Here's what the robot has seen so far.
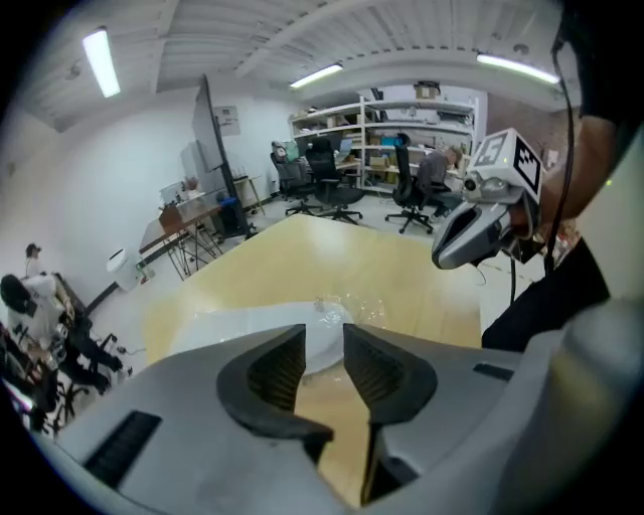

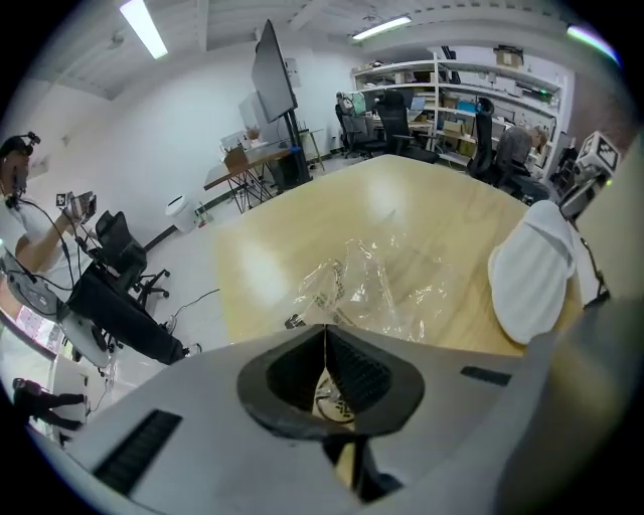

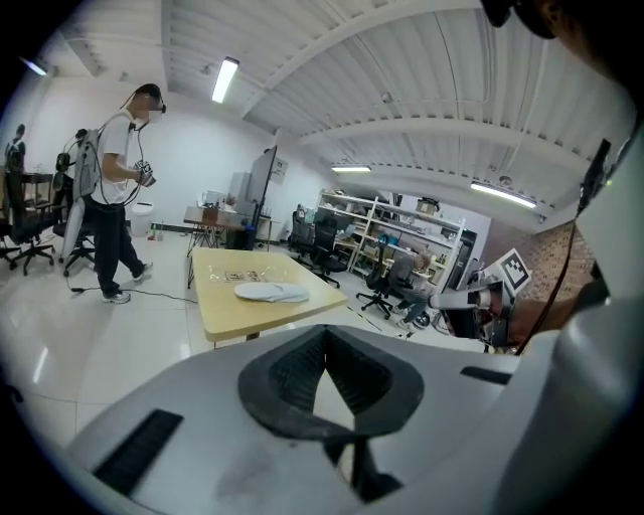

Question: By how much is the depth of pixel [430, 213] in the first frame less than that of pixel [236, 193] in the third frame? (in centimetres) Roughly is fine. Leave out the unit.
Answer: 55

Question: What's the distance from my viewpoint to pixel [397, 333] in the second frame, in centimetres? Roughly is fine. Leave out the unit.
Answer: 12

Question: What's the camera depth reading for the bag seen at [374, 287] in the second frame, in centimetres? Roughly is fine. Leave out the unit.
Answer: 15

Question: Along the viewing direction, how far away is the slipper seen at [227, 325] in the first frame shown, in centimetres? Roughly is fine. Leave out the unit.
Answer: 23

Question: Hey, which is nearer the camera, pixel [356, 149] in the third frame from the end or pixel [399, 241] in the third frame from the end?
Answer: pixel [399, 241] in the third frame from the end

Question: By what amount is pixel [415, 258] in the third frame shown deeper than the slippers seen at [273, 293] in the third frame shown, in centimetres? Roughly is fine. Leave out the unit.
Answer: 146

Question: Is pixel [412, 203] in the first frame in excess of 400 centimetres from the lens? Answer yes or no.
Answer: No

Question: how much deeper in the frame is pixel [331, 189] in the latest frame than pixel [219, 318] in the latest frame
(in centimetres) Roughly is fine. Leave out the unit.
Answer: 460

